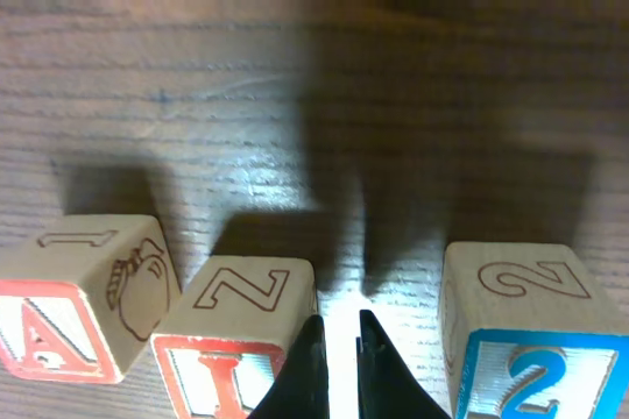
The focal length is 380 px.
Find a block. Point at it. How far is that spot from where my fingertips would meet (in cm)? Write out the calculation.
Where the fingertips would meet: pixel (329, 346), depth ≈ 9.5 cm
Block: pixel (71, 300), depth ≈ 7.7 cm
Ahead = object depth - fingertip depth = 7.7 - 9.5 = -1.8 cm
Right of the fingertips ≈ -5.3 cm
Down from the fingertips ≈ -1.6 cm
Distance = sqrt(ahead^2 + right^2 + down^2) = sqrt((-1.8)^2 + (-5.3)^2 + (-1.6)^2) = 5.8 cm
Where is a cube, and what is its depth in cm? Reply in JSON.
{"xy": [221, 341], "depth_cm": 7.7}
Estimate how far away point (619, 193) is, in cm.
8.4
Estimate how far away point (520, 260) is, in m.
0.085
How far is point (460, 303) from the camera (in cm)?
7.6
